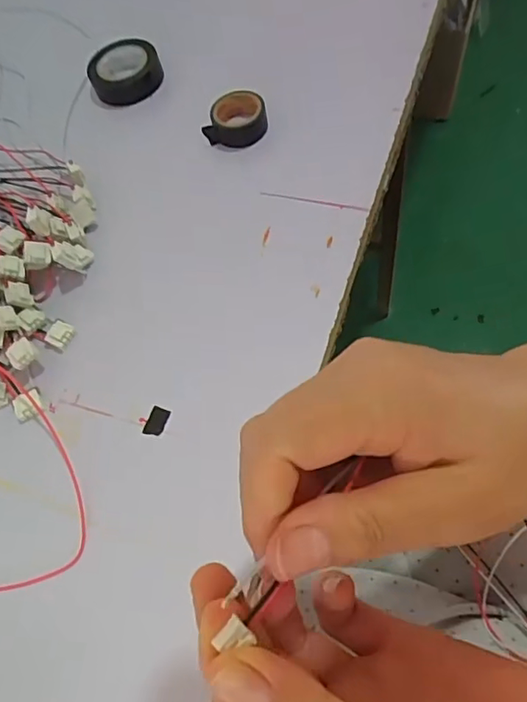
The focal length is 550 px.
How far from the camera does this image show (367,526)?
161 mm

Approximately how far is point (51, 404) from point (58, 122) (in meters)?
0.272

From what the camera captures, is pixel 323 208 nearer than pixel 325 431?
No

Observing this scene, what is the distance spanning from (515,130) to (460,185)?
0.202 meters

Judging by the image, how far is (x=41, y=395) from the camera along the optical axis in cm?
34.7

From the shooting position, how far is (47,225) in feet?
1.205

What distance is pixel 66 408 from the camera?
1.127 feet

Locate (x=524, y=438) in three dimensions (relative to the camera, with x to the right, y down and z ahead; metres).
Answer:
(0.083, 0.028, 0.174)

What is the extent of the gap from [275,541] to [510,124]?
5.522 feet

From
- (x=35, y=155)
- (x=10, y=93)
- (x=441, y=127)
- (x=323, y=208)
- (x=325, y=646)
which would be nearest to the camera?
(x=325, y=646)

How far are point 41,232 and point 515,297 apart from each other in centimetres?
115.7

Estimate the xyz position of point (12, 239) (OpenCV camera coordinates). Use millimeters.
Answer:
(-166, -74, 362)

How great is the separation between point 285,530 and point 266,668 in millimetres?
36

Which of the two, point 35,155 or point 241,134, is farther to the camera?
point 35,155

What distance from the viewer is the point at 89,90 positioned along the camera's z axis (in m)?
0.473

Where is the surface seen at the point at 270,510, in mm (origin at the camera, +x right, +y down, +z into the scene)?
(2, 46, 159)

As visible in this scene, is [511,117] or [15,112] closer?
[15,112]

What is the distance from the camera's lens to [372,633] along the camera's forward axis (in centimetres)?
21.1

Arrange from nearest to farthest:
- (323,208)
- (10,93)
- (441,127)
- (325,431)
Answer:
(325,431) → (323,208) → (10,93) → (441,127)

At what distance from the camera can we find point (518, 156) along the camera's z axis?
1.571 metres

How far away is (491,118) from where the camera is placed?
151.3 centimetres

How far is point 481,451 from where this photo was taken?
0.544 feet

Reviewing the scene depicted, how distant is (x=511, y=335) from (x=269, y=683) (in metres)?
1.234
